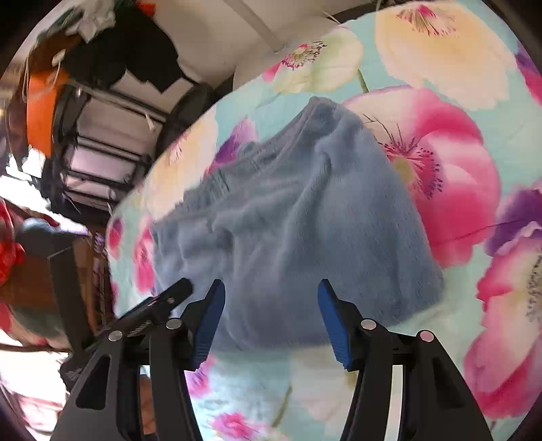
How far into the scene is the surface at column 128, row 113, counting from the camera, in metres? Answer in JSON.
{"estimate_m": 0.661}

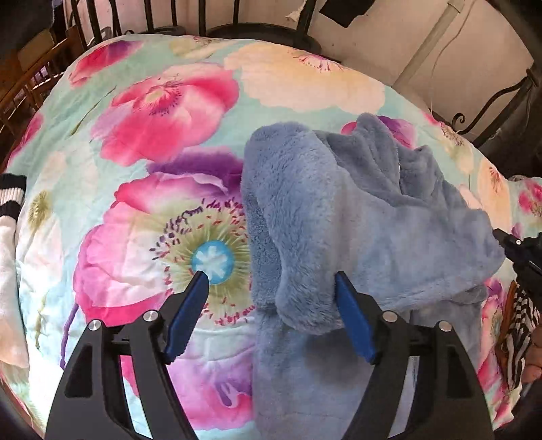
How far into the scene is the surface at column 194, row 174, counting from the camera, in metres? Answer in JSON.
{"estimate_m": 0.166}

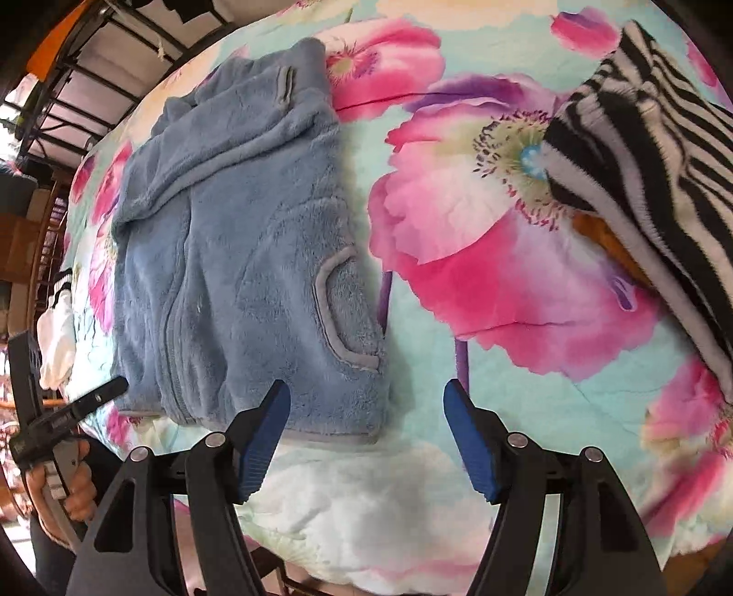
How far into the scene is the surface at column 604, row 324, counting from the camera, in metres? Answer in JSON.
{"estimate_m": 0.124}

